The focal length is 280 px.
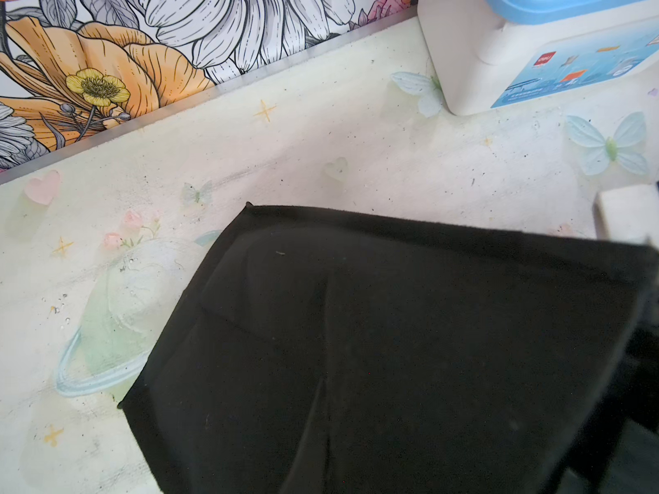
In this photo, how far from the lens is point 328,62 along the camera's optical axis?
0.420 meters

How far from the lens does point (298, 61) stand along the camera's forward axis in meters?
0.437

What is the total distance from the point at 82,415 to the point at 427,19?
2.169ft

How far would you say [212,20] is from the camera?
1.190 feet

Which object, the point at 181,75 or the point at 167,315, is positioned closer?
the point at 167,315

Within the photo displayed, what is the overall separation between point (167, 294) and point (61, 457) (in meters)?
0.207

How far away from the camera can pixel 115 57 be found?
362mm

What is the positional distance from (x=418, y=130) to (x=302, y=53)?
224mm

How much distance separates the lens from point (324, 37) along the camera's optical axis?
17.39 inches

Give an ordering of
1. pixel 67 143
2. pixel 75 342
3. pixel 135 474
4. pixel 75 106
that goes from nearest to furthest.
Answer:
pixel 135 474, pixel 75 342, pixel 75 106, pixel 67 143

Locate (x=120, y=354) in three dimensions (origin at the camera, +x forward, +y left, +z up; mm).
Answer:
(363, 263, -127)

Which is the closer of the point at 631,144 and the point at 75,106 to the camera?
the point at 631,144

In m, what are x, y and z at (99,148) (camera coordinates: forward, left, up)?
(0.421, 0.342, 0.138)

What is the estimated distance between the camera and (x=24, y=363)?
0.371 meters

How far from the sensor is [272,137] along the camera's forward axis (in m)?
0.404

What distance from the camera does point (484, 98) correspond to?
33.9cm

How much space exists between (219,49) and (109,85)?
0.159m

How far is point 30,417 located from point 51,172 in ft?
1.012

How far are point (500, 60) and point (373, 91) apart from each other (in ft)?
0.578

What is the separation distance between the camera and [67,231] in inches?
15.76

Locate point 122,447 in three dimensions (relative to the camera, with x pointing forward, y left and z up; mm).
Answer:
(343, 245, -222)

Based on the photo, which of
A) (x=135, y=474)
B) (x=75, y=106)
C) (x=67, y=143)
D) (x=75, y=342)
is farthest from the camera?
(x=67, y=143)

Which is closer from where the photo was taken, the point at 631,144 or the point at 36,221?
the point at 631,144
